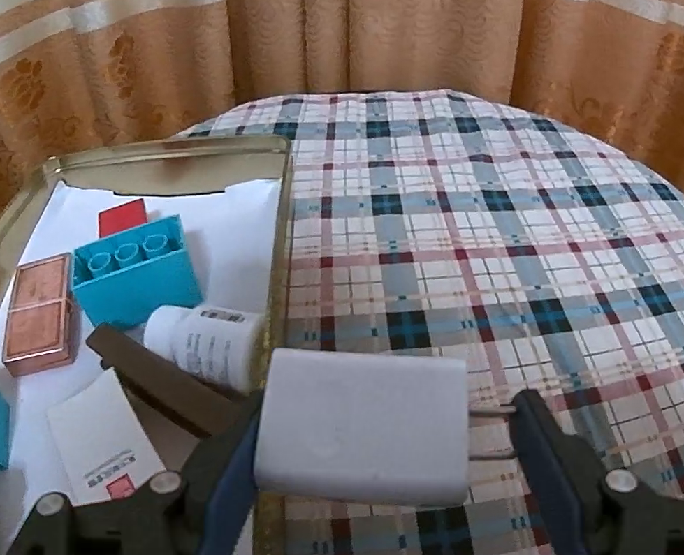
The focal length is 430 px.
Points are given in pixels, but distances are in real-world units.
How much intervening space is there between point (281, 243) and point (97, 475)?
131 mm

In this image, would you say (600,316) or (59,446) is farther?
(600,316)

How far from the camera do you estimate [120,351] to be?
6.78 inches

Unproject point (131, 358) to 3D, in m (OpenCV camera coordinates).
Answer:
(-0.093, 0.034, 0.170)

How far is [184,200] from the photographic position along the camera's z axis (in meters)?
0.292

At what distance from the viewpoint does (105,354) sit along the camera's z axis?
0.171 m

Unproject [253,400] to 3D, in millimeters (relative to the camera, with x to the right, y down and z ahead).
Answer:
(-23, 31, 106)

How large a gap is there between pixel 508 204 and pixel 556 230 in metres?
0.041

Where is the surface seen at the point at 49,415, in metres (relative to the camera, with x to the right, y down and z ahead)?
(-0.132, 0.059, 0.150)

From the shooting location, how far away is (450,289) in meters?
0.238

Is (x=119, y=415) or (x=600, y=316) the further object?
(x=600, y=316)

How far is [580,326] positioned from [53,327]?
292 mm

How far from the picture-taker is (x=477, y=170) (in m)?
0.319

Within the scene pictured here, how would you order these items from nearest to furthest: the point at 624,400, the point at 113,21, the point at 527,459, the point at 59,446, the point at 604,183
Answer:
the point at 527,459, the point at 59,446, the point at 624,400, the point at 604,183, the point at 113,21

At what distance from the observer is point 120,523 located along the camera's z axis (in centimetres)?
6.8

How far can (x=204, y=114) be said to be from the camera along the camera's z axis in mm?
483

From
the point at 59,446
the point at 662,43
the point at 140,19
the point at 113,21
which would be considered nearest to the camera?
the point at 59,446

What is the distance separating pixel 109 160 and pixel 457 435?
29.5 centimetres

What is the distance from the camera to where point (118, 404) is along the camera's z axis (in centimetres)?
15.4

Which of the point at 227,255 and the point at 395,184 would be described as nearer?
the point at 227,255

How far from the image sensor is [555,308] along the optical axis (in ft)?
0.733

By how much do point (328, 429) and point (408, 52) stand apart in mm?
434

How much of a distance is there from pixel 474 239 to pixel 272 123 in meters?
0.214
